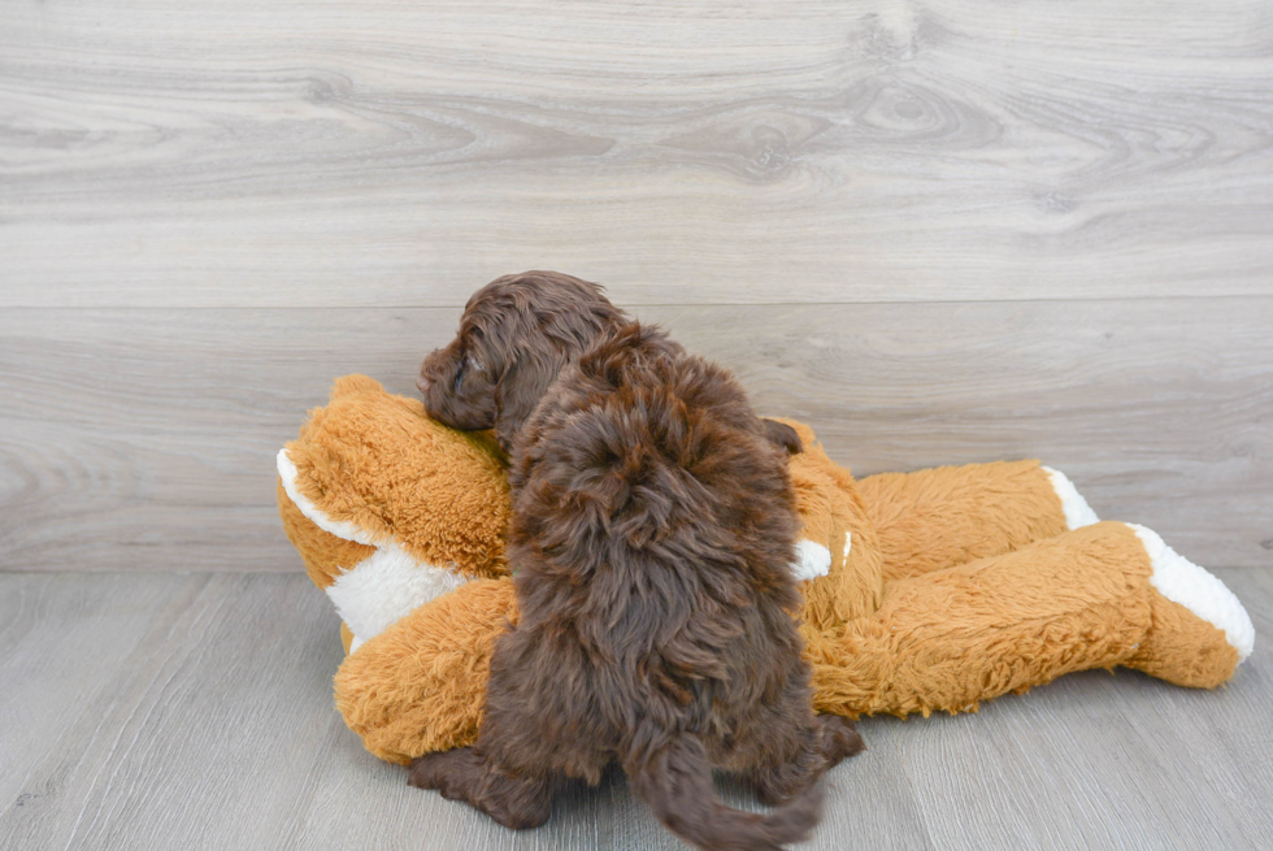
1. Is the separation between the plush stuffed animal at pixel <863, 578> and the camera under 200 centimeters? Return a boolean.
true
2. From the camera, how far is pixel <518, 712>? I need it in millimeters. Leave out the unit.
649
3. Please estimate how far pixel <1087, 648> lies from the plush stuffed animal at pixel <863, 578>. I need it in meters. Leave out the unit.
0.159
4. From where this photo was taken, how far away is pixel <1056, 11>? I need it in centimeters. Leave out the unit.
84.5
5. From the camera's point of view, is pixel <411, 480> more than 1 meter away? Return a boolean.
false
